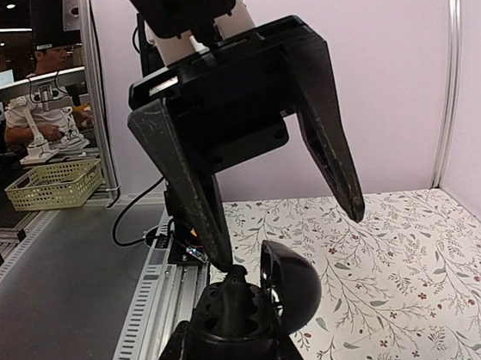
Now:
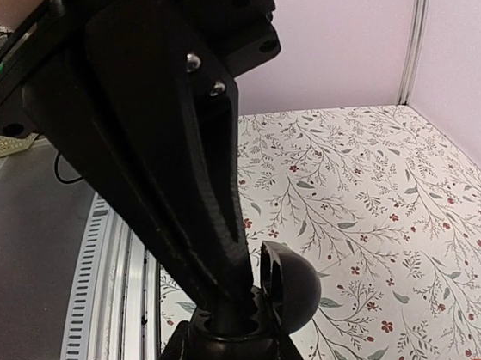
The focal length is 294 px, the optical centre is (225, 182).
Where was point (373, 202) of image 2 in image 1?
[404, 282]
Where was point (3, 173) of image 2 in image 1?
[54, 224]
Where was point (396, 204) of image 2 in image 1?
[424, 284]
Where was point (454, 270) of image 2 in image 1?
[477, 342]
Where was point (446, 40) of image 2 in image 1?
[475, 124]
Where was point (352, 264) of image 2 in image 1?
[381, 337]
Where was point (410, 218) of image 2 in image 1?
[437, 296]
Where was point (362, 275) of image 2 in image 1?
[390, 347]
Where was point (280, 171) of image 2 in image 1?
[320, 253]
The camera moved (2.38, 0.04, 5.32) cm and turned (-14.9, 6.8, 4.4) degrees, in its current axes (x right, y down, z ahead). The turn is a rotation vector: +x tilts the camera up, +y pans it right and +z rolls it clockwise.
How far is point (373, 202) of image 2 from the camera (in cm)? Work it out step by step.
Match in image 1: (404, 282)
Lens distortion: too large to triangulate
Estimated depth ~ 46.2 cm
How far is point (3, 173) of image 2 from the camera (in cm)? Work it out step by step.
Match in image 1: (54, 224)
Lens distortion: too large to triangulate
Estimated depth ~ 60.8 cm
